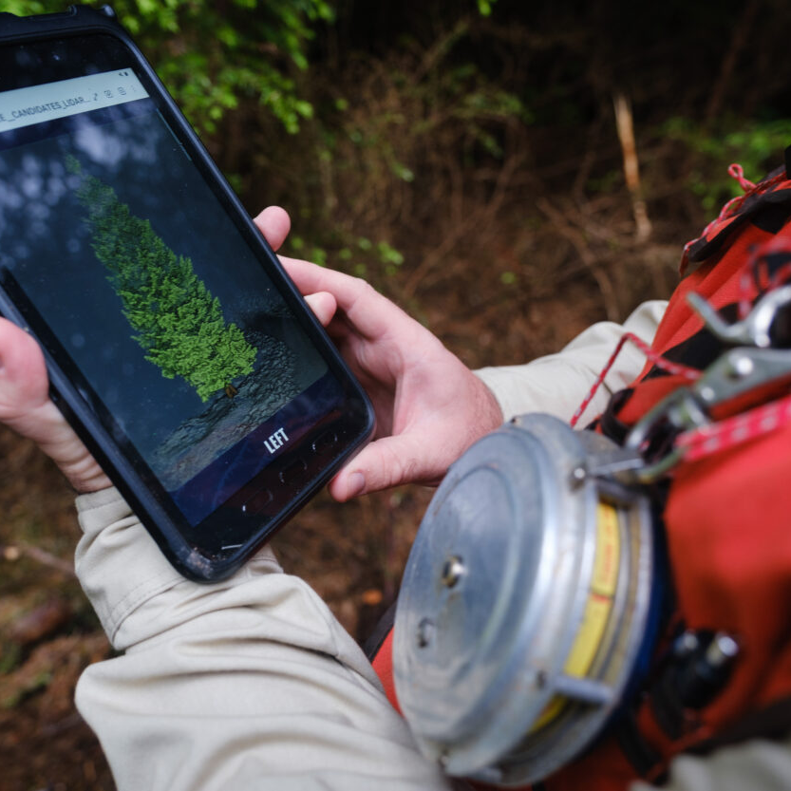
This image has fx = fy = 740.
The aluminum reel housing seen at (524, 604), length end to end? Use cm. Roughly is fine. Tell me briefly.
I'd say 13 centimetres.
the depth at the metal carabiner seen at (722, 391)? Use cm. Roughly is fine. Tell me briefly.
24 centimetres or so.
